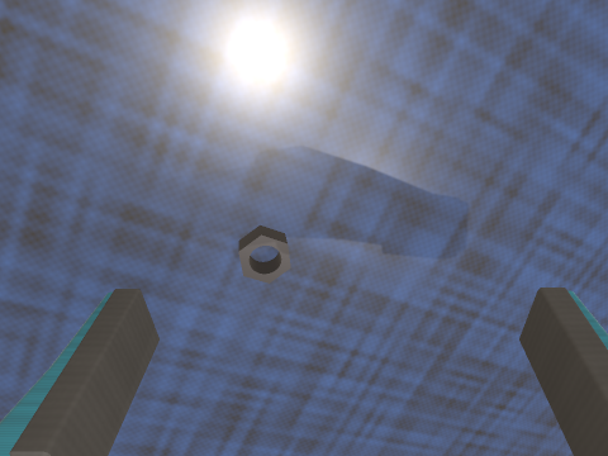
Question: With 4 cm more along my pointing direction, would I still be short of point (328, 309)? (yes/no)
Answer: No

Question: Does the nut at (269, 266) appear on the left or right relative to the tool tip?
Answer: Should be left.

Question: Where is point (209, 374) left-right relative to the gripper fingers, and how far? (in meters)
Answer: It comes to 0.040 m to the left.

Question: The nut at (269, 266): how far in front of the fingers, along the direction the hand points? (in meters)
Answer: 0.015 m more.

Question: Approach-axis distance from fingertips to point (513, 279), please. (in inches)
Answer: Around 1.3 in forward.

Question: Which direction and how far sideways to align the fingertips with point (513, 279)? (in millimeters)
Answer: It's 60 mm to the right.

